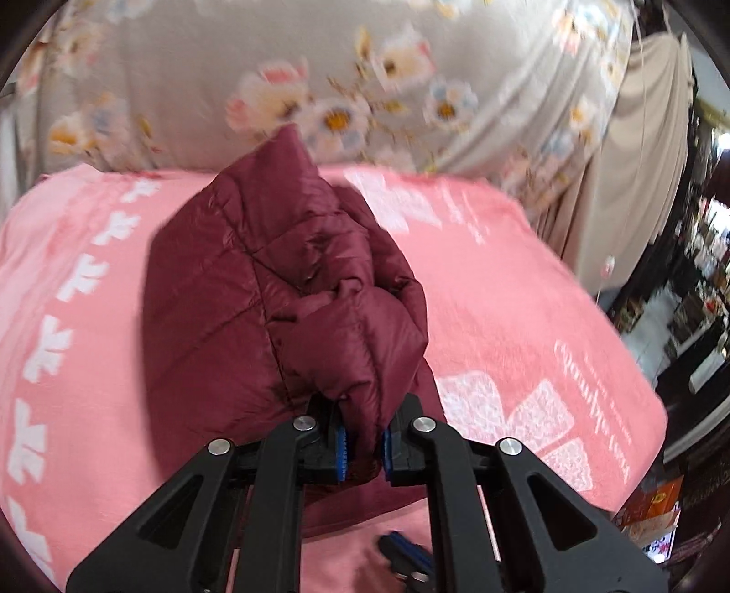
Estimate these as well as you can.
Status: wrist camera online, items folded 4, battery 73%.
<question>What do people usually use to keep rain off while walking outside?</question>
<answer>An umbrella</answer>
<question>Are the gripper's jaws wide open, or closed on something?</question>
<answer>The jaws are closed on a bunched-up part of the maroon garment.</answer>
<question>Which is further off, the spot at (320, 91) or the spot at (351, 125)?</question>
<answer>The spot at (351, 125).</answer>
<question>delta depth the spot at (487, 249) vs the spot at (287, 440)? Roughly is fine.</question>
<answer>529 millimeters.</answer>
<question>Check whether the distance from the camera to the pink blanket at (525, 292) is below 800 millimeters. (yes/no)</question>
<answer>Yes.</answer>
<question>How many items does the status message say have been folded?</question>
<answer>The status message says 4 items have been folded.</answer>
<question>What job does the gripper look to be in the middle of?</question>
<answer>It seems to be folding or picking up a piece of clothing.</answer>
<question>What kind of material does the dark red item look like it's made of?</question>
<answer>It looks like a smooth, slightly shiny padded fabric, such as nylon.</answer>
